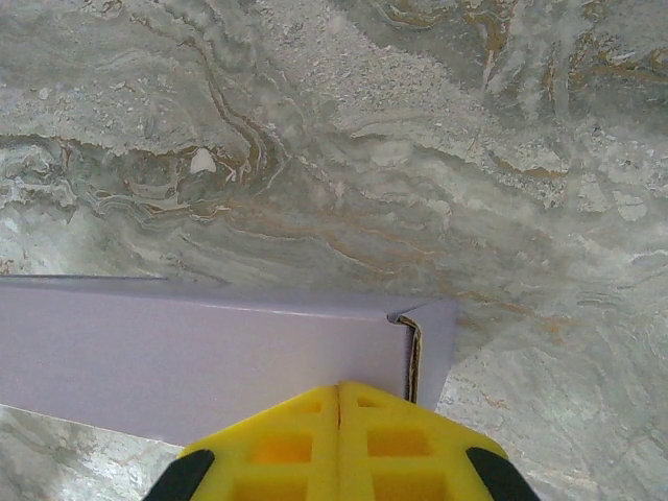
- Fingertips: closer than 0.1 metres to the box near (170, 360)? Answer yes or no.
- Yes
